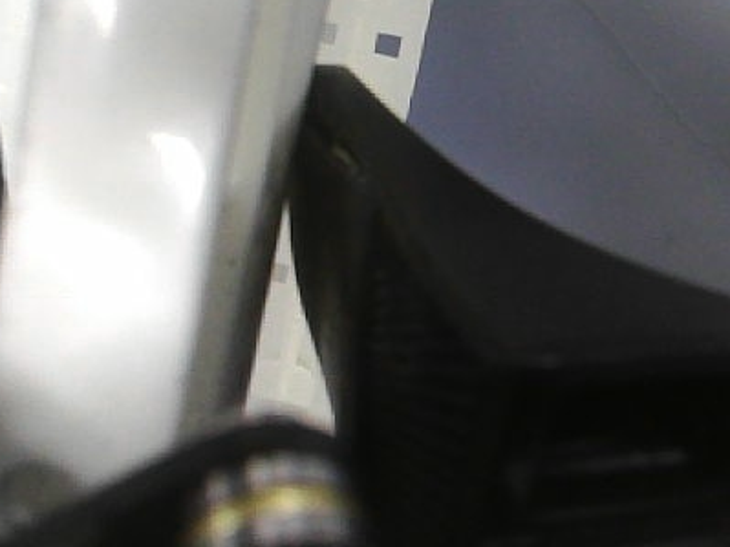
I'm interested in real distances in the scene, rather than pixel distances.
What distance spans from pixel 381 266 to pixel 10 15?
238 millimetres

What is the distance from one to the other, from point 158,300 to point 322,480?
3.4cm

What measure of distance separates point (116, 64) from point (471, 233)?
3.7 centimetres

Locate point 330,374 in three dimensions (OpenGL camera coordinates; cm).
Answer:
(-0.4, -1.2, -11.4)

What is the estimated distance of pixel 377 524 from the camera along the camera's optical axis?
0.090m

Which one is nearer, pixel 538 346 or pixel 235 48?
pixel 538 346

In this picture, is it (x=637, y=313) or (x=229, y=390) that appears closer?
(x=637, y=313)

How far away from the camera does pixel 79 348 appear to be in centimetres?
8.8

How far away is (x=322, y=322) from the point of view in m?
0.116

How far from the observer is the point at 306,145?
0.374ft

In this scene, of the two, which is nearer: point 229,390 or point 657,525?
point 657,525

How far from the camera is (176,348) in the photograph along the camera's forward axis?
0.089 m

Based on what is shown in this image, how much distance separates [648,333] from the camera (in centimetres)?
6.3

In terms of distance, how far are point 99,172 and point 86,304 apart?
0.51 inches

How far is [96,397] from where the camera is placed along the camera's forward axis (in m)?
0.088

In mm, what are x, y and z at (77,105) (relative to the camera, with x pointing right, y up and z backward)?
(-28, 16, -87)

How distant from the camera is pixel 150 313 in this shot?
0.088 metres

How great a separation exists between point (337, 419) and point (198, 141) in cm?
3.8

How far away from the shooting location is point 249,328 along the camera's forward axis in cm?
10.7

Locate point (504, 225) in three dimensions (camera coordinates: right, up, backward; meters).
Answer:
(0.013, 0.004, -0.083)
